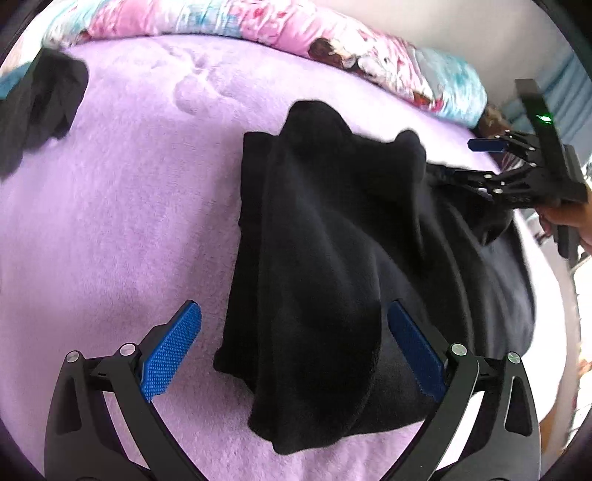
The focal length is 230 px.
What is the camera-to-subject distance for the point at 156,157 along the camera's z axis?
7.84 inches

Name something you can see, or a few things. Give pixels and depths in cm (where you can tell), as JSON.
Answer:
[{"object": "purple blanket", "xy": [130, 222], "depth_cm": 15.6}, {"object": "black fleece garment", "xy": [333, 259]}]

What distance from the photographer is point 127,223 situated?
0.154 metres

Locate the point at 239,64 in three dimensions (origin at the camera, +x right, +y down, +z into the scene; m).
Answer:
(-0.111, -0.374, 0.371)

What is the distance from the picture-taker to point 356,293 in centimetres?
11.2

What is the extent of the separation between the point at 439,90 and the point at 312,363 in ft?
2.935

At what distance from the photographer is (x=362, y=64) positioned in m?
0.500

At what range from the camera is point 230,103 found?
293 mm

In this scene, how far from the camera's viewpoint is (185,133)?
23.4 centimetres

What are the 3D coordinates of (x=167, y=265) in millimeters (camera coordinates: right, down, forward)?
(-93, 18, 152)

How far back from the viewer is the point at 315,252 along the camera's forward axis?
0.121 metres

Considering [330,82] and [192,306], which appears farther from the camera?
[330,82]

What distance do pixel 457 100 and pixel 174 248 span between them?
3.069 ft

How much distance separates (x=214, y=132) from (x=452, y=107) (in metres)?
0.823

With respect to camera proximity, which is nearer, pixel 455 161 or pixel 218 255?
pixel 218 255

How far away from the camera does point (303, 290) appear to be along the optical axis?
0.113 m

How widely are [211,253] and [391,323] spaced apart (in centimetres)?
13.4

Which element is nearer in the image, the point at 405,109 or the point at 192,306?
the point at 192,306
